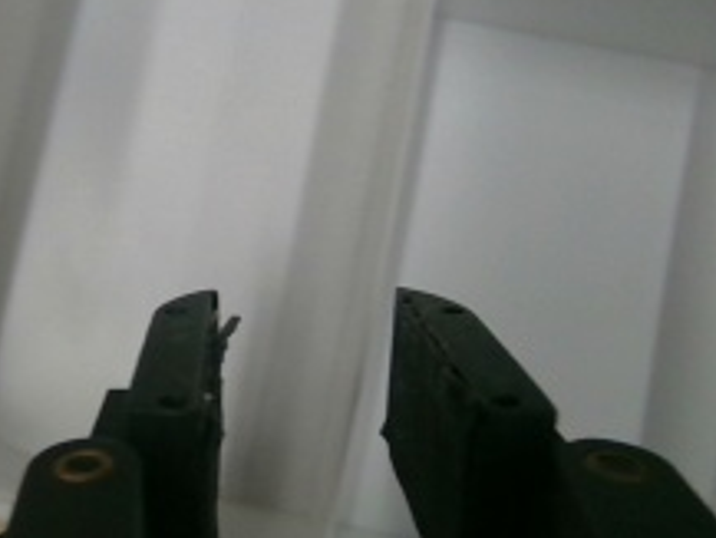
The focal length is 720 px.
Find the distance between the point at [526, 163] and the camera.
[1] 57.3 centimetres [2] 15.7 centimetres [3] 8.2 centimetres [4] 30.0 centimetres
2
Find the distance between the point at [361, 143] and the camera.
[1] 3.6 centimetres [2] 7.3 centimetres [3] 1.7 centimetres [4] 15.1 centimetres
4
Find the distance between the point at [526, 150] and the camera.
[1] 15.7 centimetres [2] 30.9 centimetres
1
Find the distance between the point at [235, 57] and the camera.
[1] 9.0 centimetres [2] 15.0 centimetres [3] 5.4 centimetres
2
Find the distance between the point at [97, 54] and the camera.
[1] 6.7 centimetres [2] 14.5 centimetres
2
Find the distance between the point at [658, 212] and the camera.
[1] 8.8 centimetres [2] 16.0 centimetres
2
